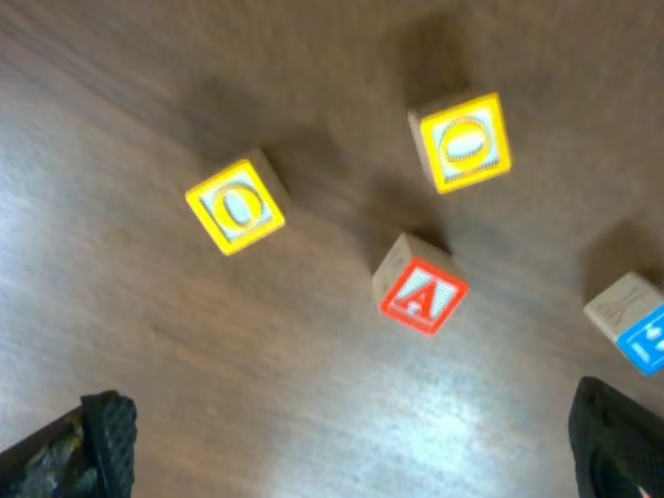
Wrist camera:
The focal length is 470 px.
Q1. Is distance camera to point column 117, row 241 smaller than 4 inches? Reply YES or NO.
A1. NO

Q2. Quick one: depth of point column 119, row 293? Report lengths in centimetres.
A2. 23.8 centimetres

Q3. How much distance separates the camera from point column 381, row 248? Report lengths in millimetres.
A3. 229 millimetres

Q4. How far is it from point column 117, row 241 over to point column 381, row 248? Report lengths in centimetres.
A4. 12.7 centimetres

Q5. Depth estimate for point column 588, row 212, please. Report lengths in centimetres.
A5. 22.2 centimetres

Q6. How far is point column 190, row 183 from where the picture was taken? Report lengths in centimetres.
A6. 21.6 centimetres

